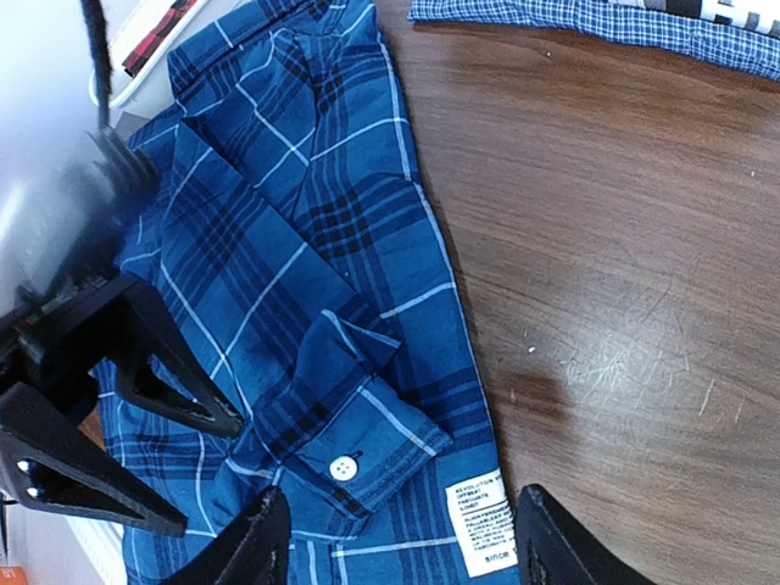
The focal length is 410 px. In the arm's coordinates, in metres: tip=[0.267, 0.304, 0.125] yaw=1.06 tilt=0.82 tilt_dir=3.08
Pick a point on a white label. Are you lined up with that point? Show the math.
White label: pixel (485, 521)
Where the gripper would land if lowered straight down: (493, 463)
Gap right in the image ~ -0.004 m
Gap up in the image ~ -0.029 m
Image right, in the arm's axes = (cos(yaw), sin(yaw)) = (cos(1.06), sin(1.06)) = (0.489, 0.872)
Image up, in the arm's axes = (-sin(yaw), cos(yaw)) = (-0.872, 0.489)
Move = gap right * image right + gap up * image up = -0.004 * (0.489, 0.872) + (-0.029) * (-0.872, 0.489) = (0.023, -0.018) m
Target = tip + move = (0.267, 0.304) + (0.023, -0.018) = (0.290, 0.286) m
Distance to move = sqrt(0.023**2 + (-0.018)**2) = 0.029 m
Lined up (within 0.02 m)? 0.029 >= 0.02, so no
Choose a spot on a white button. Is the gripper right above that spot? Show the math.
White button: pixel (344, 466)
Where the gripper would land if lowered straight down: (493, 463)
Gap right in the image ~ -0.064 m
Gap up in the image ~ 0.001 m
Image right, in the arm's axes = (cos(yaw), sin(yaw)) = (cos(1.06), sin(1.06)) = (0.489, 0.872)
Image up, in the arm's axes = (-sin(yaw), cos(yaw)) = (-0.872, 0.489)
Move = gap right * image right + gap up * image up = -0.064 * (0.489, 0.872) + 0.001 * (-0.872, 0.489) = (-0.032, -0.055) m
Target = tip + move = (0.267, 0.304) + (-0.032, -0.055) = (0.235, 0.249) m
Distance to move = sqrt((-0.032)**2 + (-0.055)**2) = 0.064 m
Lined up (within 0.02 m)? 0.064 >= 0.02, so no
